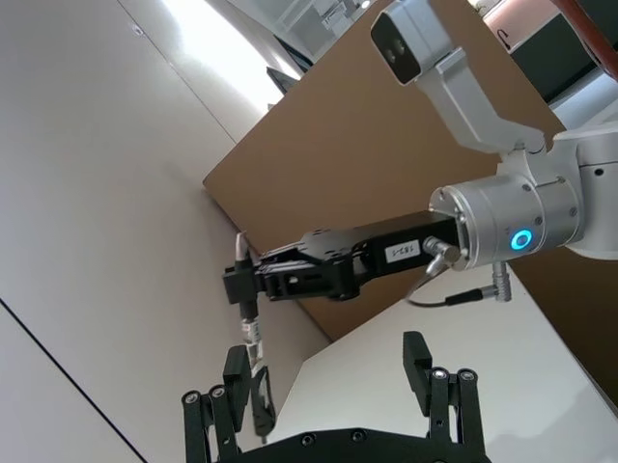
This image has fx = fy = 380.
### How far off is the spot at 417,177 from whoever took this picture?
~79 centimetres.

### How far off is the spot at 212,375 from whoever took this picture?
~67 centimetres.

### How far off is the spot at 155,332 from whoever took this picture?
~64 centimetres.

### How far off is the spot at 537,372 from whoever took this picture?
~42 centimetres.

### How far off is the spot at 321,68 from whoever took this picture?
~80 centimetres.

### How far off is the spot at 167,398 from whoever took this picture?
~58 centimetres.

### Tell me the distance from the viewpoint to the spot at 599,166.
~24 centimetres.

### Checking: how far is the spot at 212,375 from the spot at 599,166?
~64 centimetres.

